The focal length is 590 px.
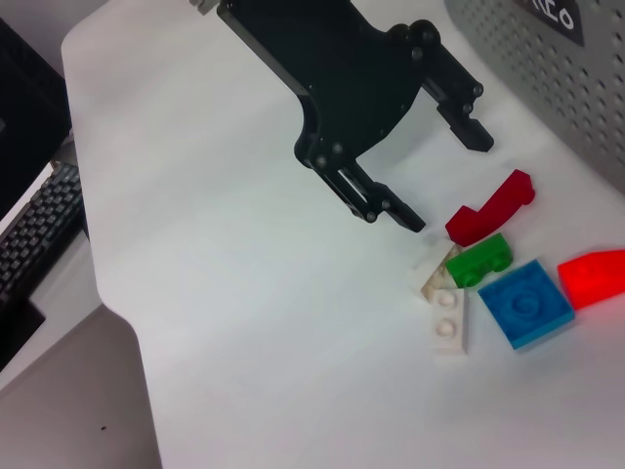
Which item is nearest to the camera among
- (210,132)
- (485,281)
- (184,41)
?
(485,281)

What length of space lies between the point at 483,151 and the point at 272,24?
6.33 inches

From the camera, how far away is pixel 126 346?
0.800 metres

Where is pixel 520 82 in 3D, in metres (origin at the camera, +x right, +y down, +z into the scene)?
(0.107, -0.082, 0.317)

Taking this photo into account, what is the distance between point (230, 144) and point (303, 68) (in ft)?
0.690

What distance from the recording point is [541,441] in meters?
0.255

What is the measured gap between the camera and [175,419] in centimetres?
34.3

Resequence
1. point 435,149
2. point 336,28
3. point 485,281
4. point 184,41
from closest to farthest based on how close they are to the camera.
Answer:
point 336,28, point 485,281, point 435,149, point 184,41

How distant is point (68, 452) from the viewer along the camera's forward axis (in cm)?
86.9

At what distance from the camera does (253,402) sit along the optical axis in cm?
32.6

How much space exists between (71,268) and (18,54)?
0.274 meters

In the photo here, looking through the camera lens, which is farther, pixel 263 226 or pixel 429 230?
pixel 263 226

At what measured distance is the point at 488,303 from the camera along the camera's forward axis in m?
0.284

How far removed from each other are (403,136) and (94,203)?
10.41 inches

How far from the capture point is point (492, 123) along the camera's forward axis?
13.83 inches

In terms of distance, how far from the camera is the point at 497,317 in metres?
0.279

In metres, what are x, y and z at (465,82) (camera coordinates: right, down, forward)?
(0.072, -0.077, 0.294)

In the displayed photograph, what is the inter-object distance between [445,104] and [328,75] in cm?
7.6

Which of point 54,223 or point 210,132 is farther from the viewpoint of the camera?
point 54,223

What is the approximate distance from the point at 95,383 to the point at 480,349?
2.186 ft

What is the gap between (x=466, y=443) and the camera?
0.268 meters

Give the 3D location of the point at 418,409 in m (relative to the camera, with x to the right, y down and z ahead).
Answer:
(0.048, 0.082, 0.284)

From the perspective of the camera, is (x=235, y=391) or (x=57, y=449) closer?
(x=235, y=391)
